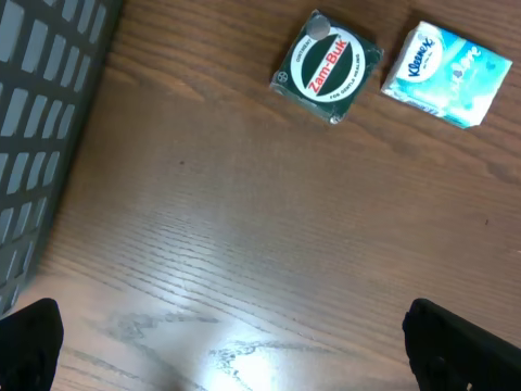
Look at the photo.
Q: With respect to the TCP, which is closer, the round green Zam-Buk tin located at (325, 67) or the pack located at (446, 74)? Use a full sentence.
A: Looking at the round green Zam-Buk tin located at (325, 67) and the pack located at (446, 74), the one closer to the robot's fingers is the round green Zam-Buk tin.
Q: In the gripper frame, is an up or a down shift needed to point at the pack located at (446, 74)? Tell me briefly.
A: The gripper should go up.
